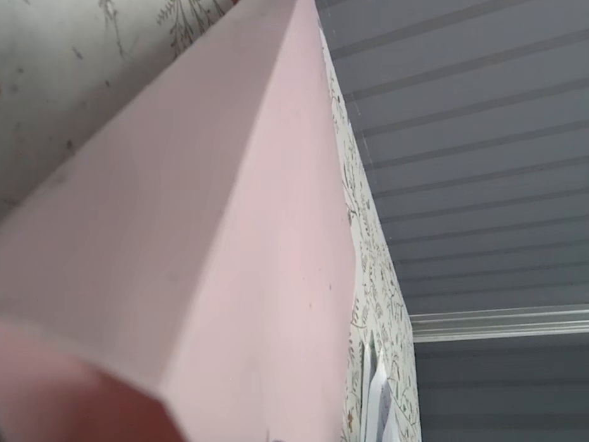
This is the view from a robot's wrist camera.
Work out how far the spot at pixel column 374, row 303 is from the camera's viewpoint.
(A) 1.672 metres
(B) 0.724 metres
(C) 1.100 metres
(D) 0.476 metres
D
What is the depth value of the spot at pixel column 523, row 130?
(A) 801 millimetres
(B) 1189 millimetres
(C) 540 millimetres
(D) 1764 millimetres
C
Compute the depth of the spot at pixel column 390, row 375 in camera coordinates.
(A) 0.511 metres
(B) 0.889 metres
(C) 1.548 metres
A
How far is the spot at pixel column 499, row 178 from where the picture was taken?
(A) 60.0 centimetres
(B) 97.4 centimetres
A
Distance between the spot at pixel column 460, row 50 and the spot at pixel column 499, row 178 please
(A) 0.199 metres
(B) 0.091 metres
A
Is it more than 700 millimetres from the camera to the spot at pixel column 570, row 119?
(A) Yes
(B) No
B
